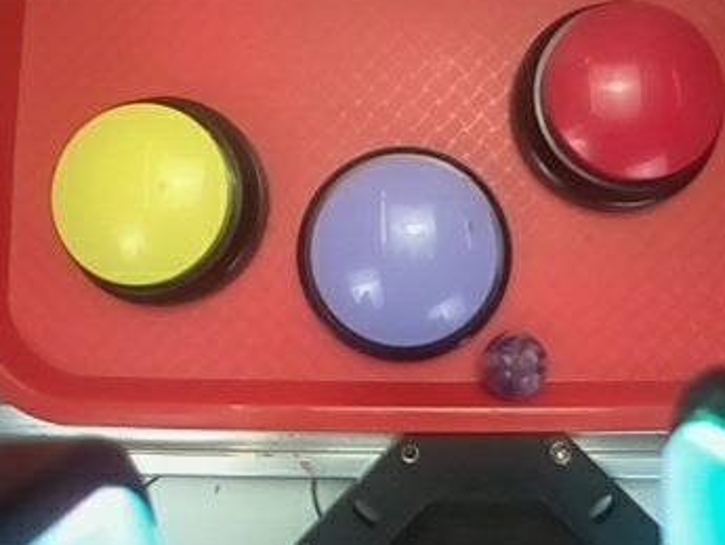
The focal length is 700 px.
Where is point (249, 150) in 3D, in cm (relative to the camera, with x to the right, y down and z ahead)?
(-4.8, -5.1, 29.1)

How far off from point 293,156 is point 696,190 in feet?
0.576

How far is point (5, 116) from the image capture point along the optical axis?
0.301 m

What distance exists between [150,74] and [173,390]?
13.5 centimetres

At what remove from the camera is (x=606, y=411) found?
0.908 ft

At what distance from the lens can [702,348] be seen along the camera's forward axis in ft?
0.941

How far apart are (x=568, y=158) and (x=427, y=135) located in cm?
6.3

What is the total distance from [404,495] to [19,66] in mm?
245

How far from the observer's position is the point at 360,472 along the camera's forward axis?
0.967ft

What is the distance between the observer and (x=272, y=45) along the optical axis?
30.0cm

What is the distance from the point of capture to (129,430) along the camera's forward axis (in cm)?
29.9

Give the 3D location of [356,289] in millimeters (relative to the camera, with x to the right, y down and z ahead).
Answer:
(-3, 7, 267)

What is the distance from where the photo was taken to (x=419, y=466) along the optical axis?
0.902 ft

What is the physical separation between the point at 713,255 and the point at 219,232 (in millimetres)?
207

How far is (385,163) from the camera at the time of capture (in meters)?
0.267

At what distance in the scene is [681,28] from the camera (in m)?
0.256

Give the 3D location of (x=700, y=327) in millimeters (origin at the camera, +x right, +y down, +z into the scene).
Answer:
(145, 24, 287)

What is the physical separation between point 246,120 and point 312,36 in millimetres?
46
